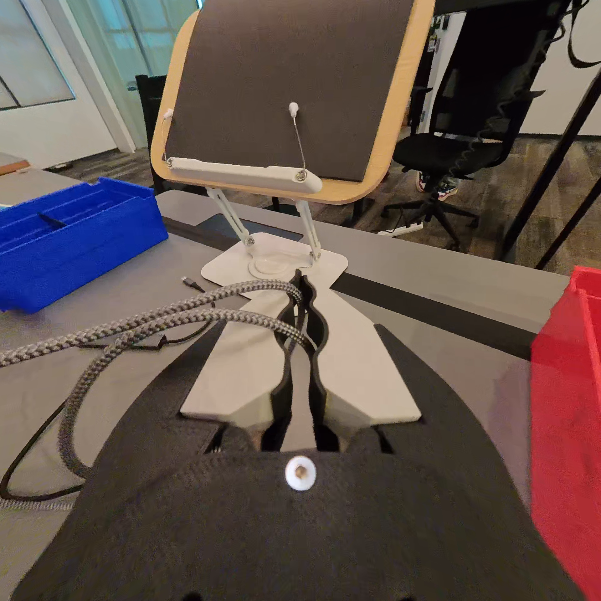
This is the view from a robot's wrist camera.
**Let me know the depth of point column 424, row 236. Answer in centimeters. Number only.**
178

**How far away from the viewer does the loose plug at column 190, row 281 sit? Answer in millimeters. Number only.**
424

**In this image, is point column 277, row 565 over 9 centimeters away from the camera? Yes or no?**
no

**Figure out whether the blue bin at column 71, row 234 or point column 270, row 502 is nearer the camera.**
point column 270, row 502

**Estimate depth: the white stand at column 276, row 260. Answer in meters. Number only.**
0.44

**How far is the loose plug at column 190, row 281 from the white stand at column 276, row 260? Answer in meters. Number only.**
0.15

